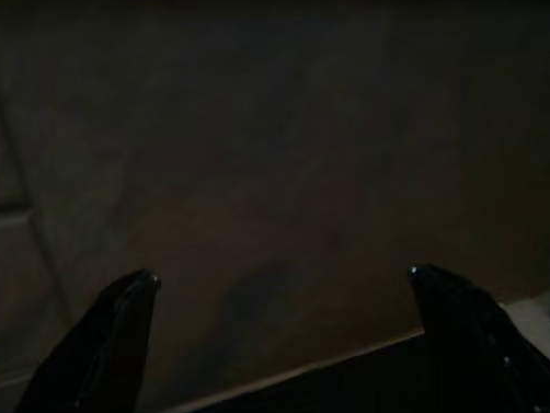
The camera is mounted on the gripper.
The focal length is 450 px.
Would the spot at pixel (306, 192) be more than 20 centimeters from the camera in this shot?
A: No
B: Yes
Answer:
B
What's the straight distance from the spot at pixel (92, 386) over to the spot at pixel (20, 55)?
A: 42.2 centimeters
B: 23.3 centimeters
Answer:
B
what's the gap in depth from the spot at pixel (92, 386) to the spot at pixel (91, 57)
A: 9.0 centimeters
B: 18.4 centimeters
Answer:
B
